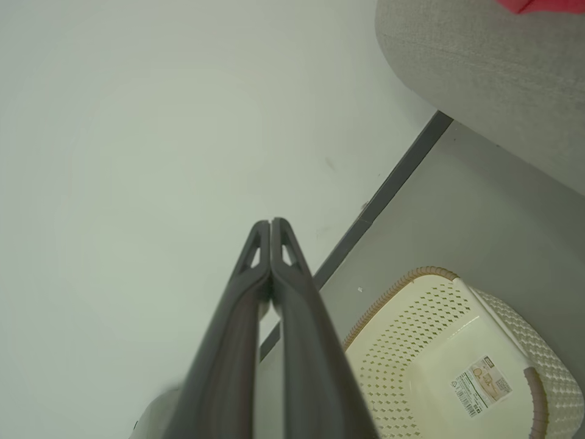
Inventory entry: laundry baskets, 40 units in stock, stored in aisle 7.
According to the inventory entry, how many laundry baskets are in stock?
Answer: There are 40 units of laundry baskets in stock.
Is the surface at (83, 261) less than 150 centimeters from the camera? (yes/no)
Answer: Yes.
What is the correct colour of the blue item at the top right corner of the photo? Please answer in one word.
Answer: Red
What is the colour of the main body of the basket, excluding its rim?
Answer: Cream or off-white
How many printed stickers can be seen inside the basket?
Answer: One
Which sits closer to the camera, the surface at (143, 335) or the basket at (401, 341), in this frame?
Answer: The basket at (401, 341).
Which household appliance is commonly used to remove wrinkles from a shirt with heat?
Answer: A clothes iron
